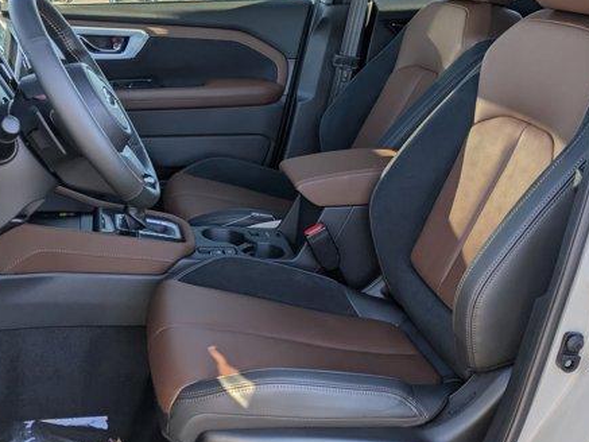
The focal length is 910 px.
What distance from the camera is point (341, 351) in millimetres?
1766

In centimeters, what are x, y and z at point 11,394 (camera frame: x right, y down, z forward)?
(-62, 38, 205)

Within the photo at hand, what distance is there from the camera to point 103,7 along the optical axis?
129 inches

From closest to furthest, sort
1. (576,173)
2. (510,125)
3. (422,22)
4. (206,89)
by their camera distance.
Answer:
(576,173)
(510,125)
(422,22)
(206,89)

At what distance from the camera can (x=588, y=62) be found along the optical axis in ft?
5.55

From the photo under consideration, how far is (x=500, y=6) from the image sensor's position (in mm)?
2507

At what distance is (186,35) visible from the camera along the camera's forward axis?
10.9 feet

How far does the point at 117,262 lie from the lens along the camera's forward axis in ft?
6.57

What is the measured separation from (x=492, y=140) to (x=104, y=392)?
103 centimetres

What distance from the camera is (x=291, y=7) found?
11.1 feet

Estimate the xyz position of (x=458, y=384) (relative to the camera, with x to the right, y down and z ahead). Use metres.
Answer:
(0.31, 0.31, 1.72)

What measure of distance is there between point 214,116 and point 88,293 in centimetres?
141

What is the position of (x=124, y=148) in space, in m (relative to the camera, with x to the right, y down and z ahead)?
(-0.33, -0.14, 1.79)

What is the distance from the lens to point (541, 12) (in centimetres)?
189

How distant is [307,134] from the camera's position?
11.0 ft

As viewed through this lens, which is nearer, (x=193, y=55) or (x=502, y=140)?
(x=502, y=140)

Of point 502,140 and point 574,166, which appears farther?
point 502,140

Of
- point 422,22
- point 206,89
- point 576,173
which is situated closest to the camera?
point 576,173

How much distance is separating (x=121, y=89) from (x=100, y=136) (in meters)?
1.63

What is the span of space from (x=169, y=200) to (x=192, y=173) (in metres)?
0.24

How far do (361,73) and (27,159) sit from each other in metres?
1.52

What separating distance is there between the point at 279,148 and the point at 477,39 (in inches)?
42.0
